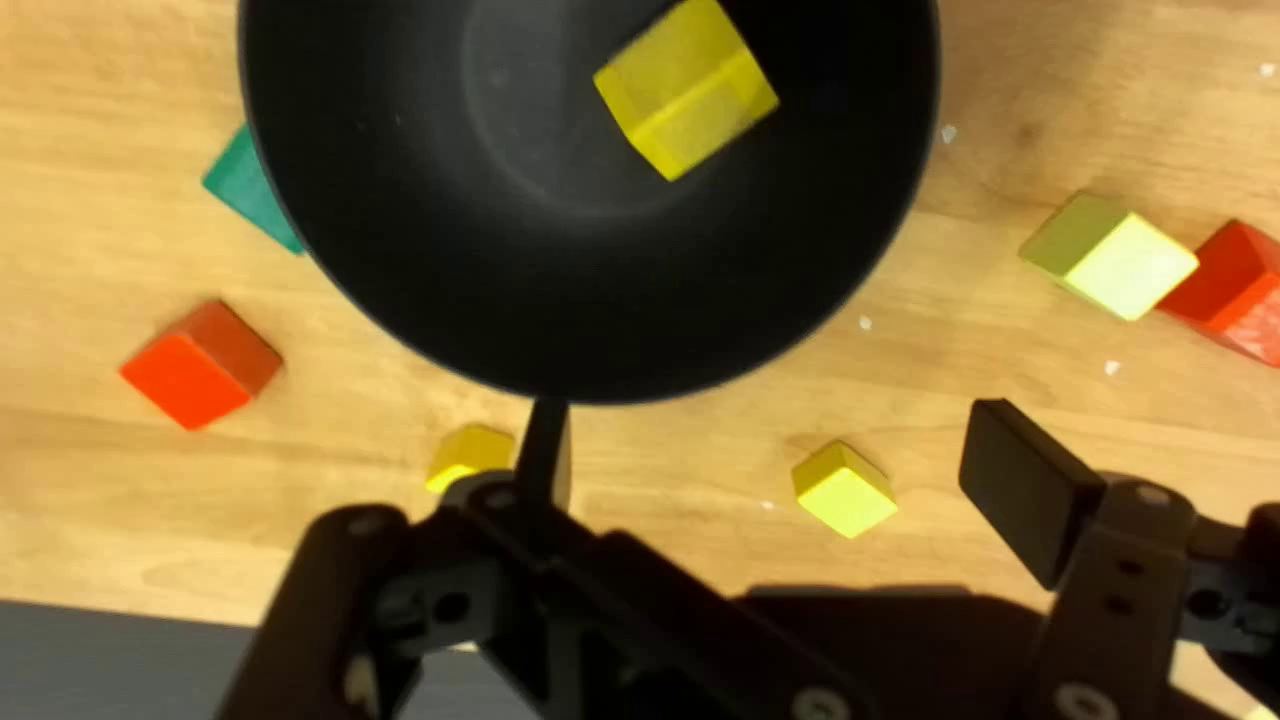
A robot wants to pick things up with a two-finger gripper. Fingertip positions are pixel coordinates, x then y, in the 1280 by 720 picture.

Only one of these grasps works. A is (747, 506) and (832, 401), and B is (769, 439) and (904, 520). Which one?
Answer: B

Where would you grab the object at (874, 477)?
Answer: [[797, 527], [893, 429]]

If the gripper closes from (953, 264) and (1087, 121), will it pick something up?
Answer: No

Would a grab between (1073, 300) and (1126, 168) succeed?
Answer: Yes

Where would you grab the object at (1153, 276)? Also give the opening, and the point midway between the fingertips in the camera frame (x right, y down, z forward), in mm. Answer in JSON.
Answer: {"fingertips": [[1036, 321], [1169, 142]], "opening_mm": 72, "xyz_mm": [159, -44, 258]}

